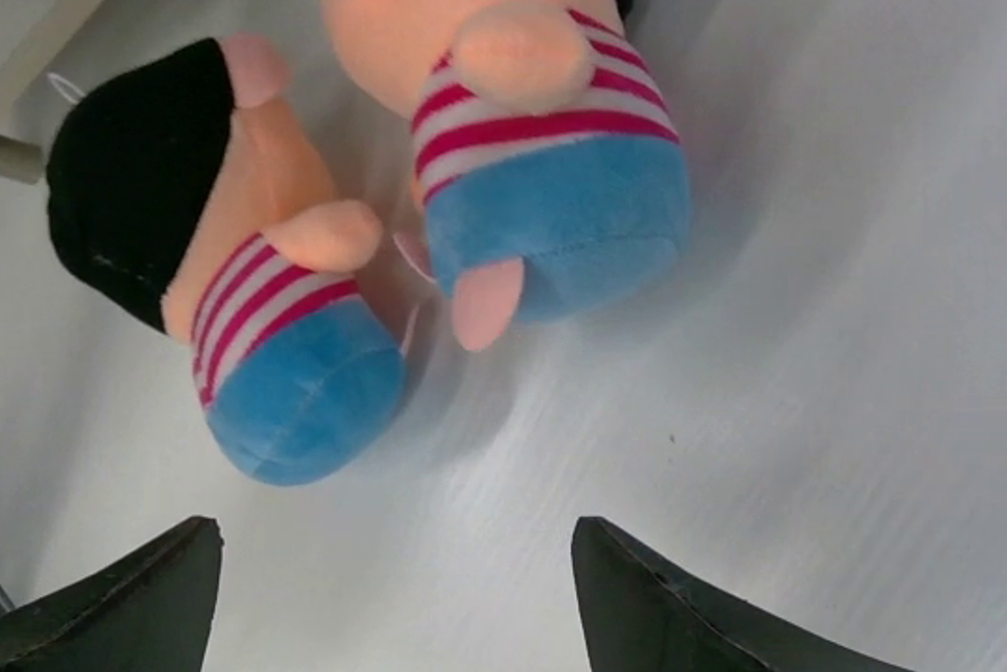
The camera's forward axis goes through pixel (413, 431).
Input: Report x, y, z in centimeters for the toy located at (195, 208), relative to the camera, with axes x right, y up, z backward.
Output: (-7.6, 7.7, -25.4)
